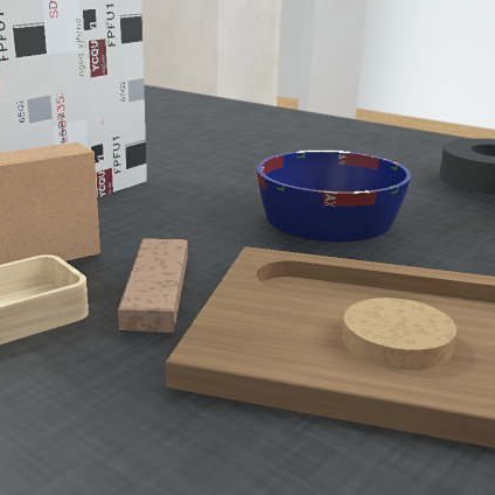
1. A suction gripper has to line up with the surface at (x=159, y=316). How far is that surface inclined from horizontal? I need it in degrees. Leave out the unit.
89
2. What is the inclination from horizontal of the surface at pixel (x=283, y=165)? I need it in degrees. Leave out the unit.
81
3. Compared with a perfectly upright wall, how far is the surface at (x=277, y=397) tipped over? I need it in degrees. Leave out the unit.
0
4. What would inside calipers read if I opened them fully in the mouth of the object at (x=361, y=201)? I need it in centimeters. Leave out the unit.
7.6
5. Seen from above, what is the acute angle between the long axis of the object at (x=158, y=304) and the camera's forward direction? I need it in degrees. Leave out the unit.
1
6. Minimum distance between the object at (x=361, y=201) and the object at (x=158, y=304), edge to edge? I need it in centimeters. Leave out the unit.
5.7
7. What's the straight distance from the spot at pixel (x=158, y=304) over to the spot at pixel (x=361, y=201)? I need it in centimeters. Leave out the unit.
12.9
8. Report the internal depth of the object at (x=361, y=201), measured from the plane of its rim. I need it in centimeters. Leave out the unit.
2.6
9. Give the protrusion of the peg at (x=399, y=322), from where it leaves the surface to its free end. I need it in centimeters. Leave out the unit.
0.8
